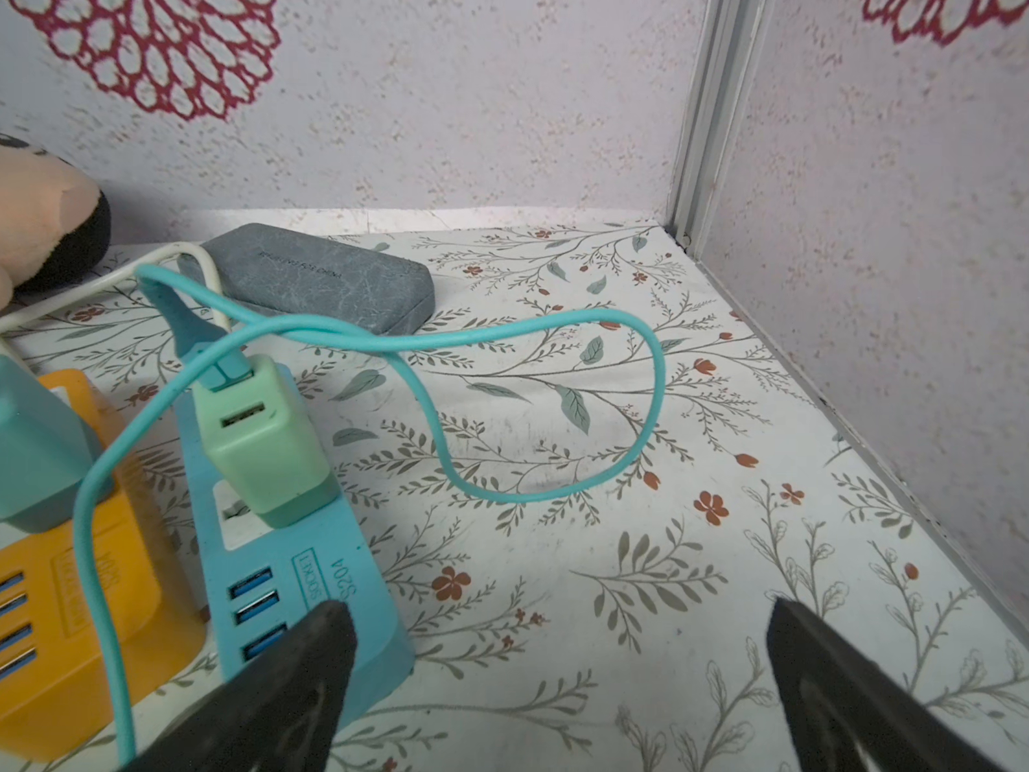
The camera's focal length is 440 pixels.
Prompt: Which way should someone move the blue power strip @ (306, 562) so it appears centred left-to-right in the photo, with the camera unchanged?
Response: Right.

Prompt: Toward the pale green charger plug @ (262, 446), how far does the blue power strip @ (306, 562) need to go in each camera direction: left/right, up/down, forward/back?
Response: Left by 0.1 inches, up by 1.7 inches and back by 0.7 inches.

